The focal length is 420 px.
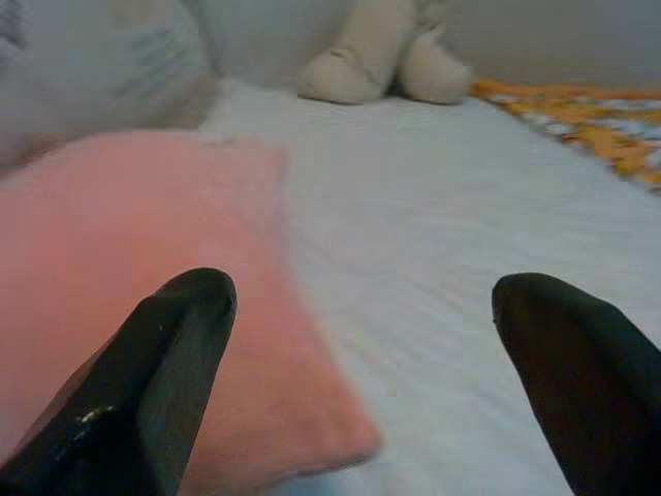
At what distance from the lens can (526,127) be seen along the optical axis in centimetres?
100.5

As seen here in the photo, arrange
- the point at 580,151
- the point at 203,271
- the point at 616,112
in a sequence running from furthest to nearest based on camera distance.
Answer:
the point at 616,112, the point at 580,151, the point at 203,271

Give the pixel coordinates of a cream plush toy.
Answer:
[377,57]

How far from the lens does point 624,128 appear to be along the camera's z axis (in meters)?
1.010

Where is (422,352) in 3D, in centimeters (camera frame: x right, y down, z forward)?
(7.4, 8.5, 35.0)

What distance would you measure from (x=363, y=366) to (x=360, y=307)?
73 mm

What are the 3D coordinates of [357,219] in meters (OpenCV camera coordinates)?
(0.031, -0.039, 0.553)

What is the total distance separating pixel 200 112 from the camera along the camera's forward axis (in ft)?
2.856

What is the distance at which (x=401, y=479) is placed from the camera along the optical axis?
0.866 feet

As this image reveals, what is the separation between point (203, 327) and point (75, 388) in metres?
0.026

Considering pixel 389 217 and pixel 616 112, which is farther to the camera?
pixel 616 112

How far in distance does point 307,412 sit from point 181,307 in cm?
12.6

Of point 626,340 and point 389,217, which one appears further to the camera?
point 389,217

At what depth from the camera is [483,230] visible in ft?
1.819

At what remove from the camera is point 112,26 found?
552 mm

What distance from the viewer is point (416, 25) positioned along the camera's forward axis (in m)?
1.087

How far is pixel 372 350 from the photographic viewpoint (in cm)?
35.1

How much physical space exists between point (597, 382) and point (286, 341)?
5.98 inches
